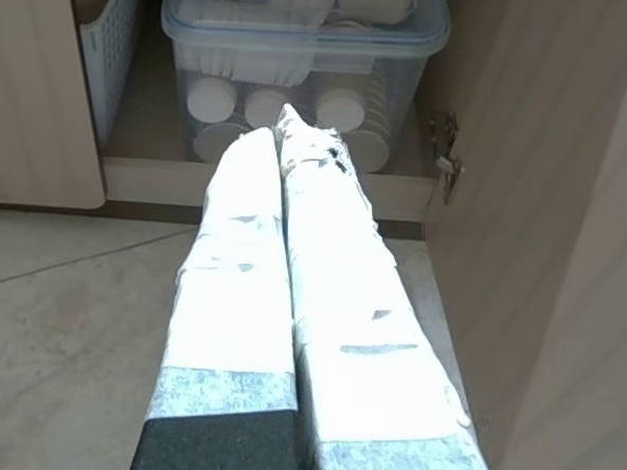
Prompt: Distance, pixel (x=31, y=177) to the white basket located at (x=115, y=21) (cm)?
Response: 21.5 centimetres.

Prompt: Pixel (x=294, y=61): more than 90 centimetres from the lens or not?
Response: No.

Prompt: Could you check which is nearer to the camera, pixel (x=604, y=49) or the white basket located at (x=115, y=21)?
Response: Pixel (x=604, y=49).

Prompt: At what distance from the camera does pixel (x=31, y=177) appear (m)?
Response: 0.789 metres.

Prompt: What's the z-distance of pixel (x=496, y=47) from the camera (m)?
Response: 0.669 metres.

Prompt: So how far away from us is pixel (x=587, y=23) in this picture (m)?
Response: 0.516 metres.

